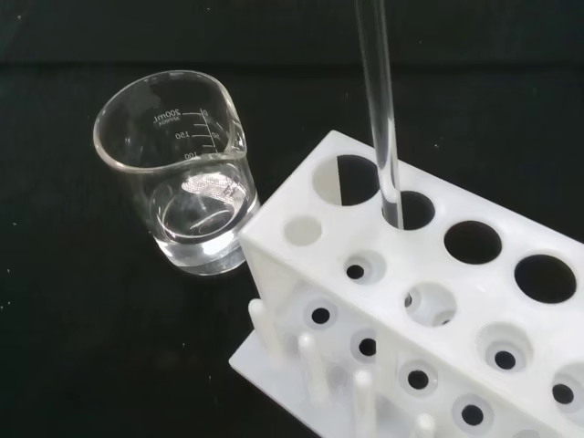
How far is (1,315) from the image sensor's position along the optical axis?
0.33 m

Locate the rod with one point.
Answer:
(380, 110)

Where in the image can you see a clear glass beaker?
(182, 196)

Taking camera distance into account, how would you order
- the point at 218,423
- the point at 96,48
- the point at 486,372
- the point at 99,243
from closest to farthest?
the point at 486,372, the point at 218,423, the point at 99,243, the point at 96,48

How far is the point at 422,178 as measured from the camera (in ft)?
0.78

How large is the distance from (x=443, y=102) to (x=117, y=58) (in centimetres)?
26.2

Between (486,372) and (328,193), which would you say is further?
(328,193)

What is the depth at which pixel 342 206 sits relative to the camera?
23.4 cm

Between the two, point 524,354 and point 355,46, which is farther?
point 355,46

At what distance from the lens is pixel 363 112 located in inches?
15.31

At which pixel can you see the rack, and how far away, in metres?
(438, 319), 0.211 metres

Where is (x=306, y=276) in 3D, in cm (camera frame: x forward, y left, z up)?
(21.9, -0.4, -2.2)

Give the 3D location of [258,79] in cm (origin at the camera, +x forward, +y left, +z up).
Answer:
(42.2, 2.7, 10.6)

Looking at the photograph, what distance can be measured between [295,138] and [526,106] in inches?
6.11

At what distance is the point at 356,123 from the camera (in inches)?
15.09

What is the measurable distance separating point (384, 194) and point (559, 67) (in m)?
0.24

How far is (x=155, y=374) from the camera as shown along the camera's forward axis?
29.7 centimetres

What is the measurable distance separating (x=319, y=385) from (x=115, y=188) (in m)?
0.20

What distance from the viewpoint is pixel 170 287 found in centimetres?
32.6

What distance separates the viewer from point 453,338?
0.643 ft
